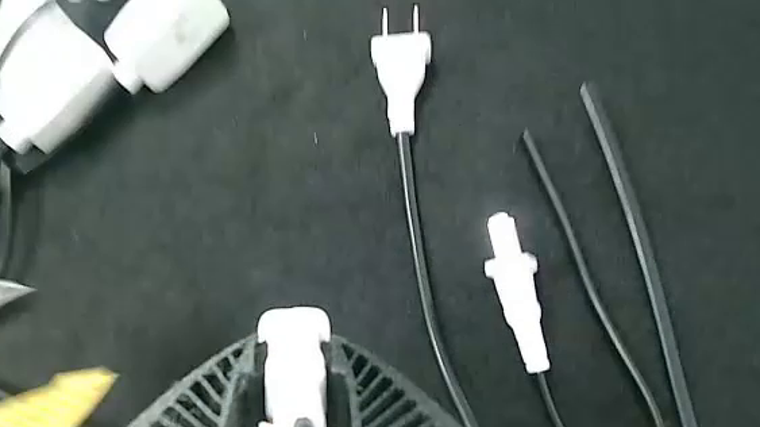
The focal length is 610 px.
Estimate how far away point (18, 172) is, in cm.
27.9
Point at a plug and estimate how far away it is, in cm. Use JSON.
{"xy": [400, 54], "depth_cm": 25.4}
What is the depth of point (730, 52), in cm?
23.3
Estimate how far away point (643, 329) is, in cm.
20.7
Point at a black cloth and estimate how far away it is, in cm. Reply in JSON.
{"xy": [223, 197], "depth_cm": 25.4}
